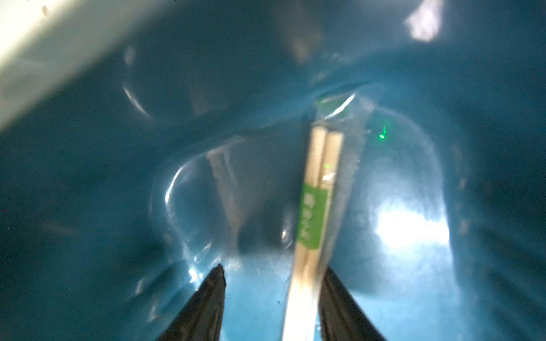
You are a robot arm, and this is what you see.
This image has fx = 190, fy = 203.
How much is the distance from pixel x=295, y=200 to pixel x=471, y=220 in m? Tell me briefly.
The Euclidean distance from pixel x=295, y=200 to pixel x=471, y=220 measures 0.062 m.
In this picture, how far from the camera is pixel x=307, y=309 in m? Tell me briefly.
Looking through the camera, pixel x=307, y=309 is about 0.090 m away.
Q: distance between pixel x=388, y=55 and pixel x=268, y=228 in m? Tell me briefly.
The distance separating pixel x=388, y=55 and pixel x=268, y=228 is roughly 0.078 m.
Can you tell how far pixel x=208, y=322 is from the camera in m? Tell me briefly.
The range from the camera to pixel x=208, y=322 is 0.062 m.
